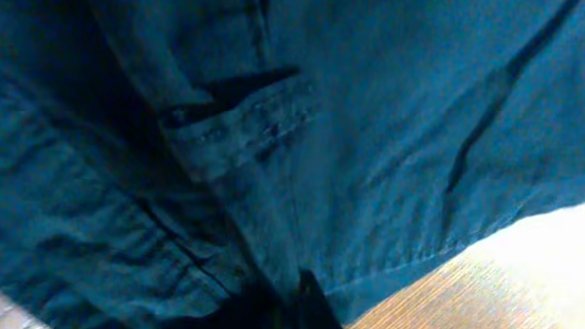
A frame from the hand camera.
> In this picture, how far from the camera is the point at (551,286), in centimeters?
17.1 centimeters.
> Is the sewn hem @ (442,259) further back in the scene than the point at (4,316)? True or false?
True.
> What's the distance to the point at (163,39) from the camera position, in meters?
0.095 meters.
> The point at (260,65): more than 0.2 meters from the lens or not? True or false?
False.
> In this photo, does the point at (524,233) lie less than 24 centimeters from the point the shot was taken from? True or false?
True.
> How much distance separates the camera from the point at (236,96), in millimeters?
106 millimeters.
